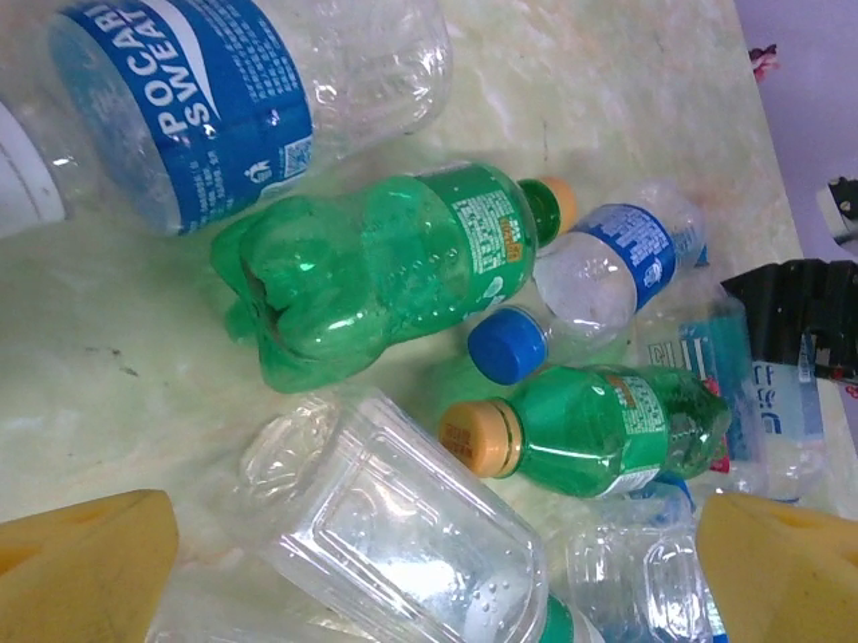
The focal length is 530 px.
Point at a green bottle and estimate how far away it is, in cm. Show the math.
Pixel: (591, 432)
Opposite edges: (584, 369), (584, 496)
Size in the image = 496 − 369 = 127 px
Real size ≈ 5.4 cm
Depth = focal length × real size ÷ size in the image = 530 × 5.4 ÷ 127 = 22.5 cm
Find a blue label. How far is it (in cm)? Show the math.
Pixel: (204, 67)
Opposite edges: (95, 138), (283, 45)
Size in the image = √((283 − 95)² + (138 − 45)²) = 210 px
Real size ≈ 5.5 cm
Depth = focal length × real size ÷ size in the image = 530 × 5.5 ÷ 210 = 13.9 cm
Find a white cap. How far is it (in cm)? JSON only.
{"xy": [31, 201], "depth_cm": 12.5}
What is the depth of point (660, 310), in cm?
35.3
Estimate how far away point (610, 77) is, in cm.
36.5
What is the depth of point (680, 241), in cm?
27.2
